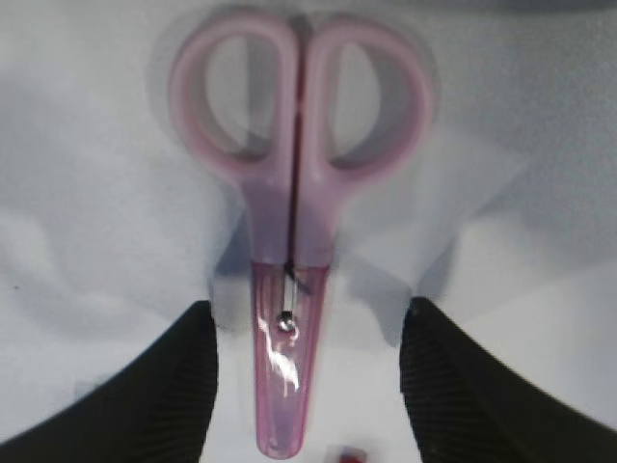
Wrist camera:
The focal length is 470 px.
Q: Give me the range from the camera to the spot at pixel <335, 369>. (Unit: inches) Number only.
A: 5.2
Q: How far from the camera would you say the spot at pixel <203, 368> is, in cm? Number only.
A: 10.5
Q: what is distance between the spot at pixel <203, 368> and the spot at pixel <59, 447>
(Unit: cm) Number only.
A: 4.3
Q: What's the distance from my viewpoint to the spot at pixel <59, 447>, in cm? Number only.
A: 6.3
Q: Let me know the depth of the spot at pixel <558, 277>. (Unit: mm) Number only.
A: 115
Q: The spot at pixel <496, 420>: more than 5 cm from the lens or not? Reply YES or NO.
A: YES
